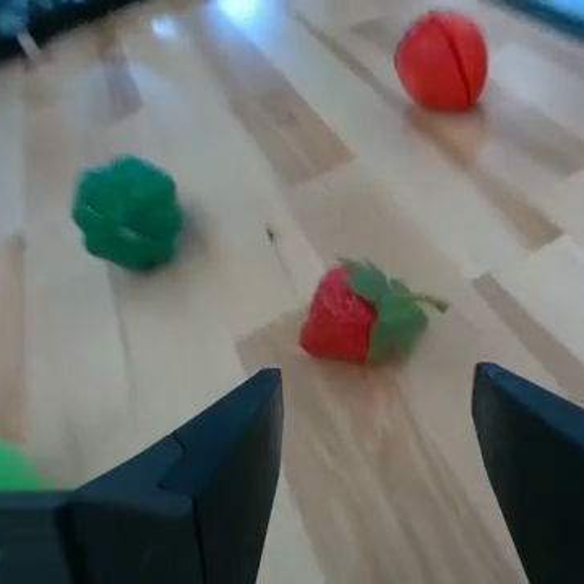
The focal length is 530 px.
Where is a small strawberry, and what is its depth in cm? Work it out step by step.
Location: (365, 318)
Edges: (314, 295), (411, 345)
Size in the image = sqrt((411 - 314)^2 + (345 - 295)^2) = 109 px
Actual size ≈ 3.9 cm
Depth = focal length * actual size / size in the image = 530 * 3.9 / 109 = 19.0 cm
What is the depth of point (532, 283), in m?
0.195
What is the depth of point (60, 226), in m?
0.292
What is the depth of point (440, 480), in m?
0.158
